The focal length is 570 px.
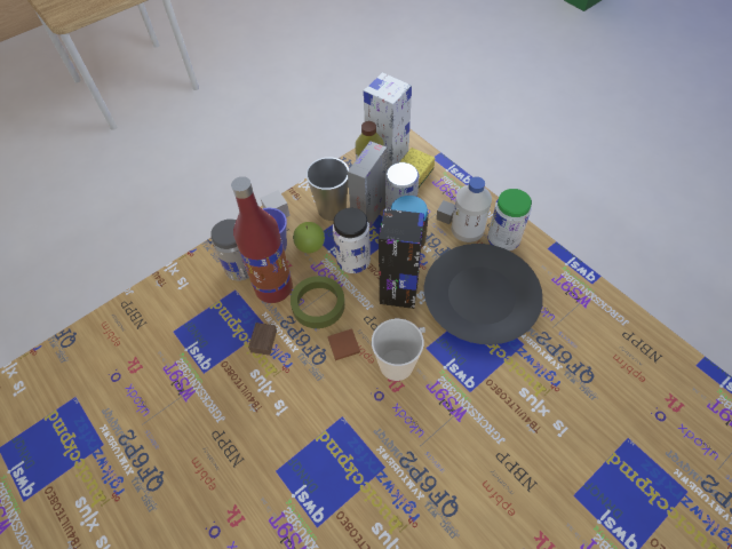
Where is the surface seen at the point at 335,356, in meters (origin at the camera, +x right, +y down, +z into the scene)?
(-0.055, 0.148, 1.024)

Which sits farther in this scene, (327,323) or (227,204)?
(227,204)

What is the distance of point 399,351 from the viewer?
1029 millimetres

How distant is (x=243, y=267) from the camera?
1086 millimetres

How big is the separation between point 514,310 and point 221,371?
1.816 feet

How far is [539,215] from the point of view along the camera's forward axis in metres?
2.00

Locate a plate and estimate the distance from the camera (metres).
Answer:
(483, 294), 1.089 metres

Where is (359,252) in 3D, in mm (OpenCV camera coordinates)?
(-12, -42, 1066)

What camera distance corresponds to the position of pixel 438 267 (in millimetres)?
1113

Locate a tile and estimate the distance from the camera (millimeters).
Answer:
(343, 344), 1035 millimeters

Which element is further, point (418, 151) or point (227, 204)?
point (227, 204)

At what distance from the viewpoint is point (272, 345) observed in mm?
1046

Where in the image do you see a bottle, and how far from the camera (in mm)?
[471, 211], 1078 mm

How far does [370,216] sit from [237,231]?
0.32m

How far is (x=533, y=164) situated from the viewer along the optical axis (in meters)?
2.13

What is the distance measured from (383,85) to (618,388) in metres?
0.72

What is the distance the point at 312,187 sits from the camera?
1109mm

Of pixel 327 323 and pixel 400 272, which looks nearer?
pixel 400 272

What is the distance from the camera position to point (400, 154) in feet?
4.10

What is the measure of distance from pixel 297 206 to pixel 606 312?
2.165ft
